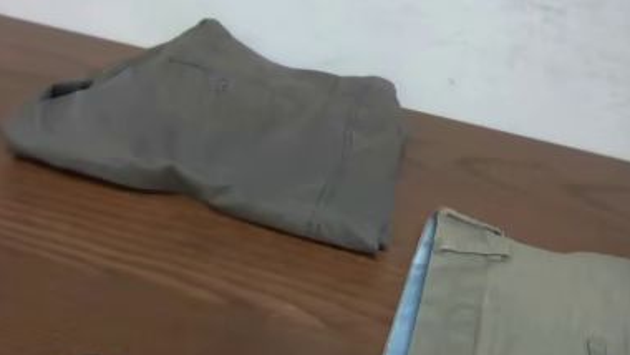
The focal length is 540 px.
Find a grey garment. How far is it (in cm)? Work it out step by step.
Location: (222, 126)
Edges: (85, 79), (397, 167)
Apparent size = sqrt((397 - 85)^2 + (167 - 79)^2) = 324 px
Actual size ≈ 27.2 cm
Distance from the camera = focal length * actual size / apparent size = 540 * 27.2 / 324 = 45.3 cm
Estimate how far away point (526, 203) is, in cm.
48.6
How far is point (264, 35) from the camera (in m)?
0.572
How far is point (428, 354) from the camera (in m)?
0.315
